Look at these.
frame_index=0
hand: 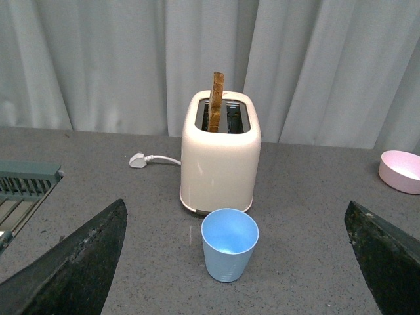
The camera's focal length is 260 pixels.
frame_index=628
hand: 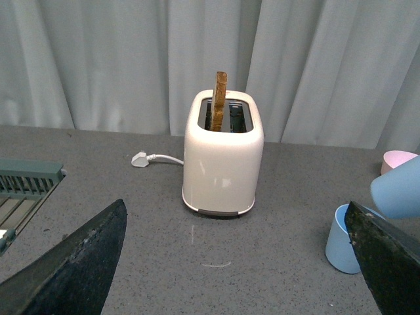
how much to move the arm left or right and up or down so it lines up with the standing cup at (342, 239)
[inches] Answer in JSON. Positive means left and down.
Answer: {"left_in": -7.1, "down_in": 8.5}
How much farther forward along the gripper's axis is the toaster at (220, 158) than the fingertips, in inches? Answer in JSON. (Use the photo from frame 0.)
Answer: {"value_in": 10.8}
